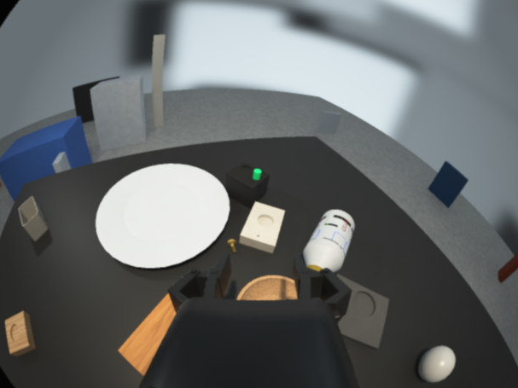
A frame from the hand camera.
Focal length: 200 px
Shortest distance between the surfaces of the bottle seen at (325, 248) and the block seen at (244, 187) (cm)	12
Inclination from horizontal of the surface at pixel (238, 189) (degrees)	90
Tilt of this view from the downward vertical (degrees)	50
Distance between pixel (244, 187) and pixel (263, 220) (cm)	7
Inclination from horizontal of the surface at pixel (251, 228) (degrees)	0
